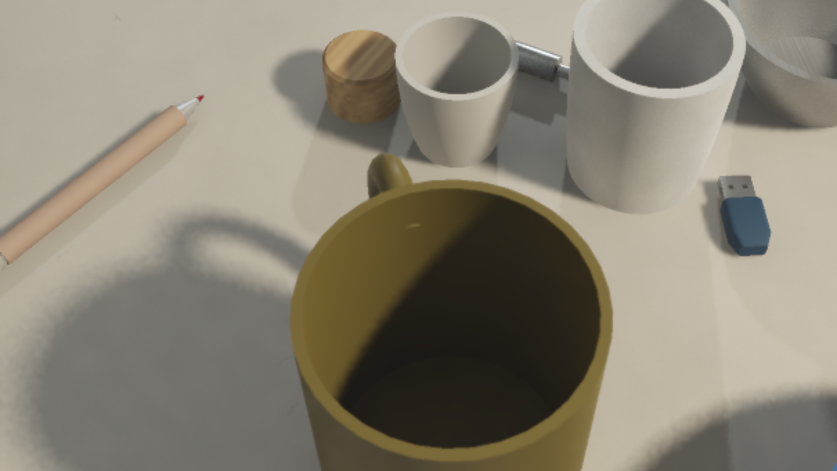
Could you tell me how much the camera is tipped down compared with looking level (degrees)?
about 55 degrees
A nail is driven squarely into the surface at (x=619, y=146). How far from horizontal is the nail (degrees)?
about 2 degrees
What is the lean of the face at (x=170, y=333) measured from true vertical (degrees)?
about 90 degrees
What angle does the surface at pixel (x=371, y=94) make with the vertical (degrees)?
about 0 degrees
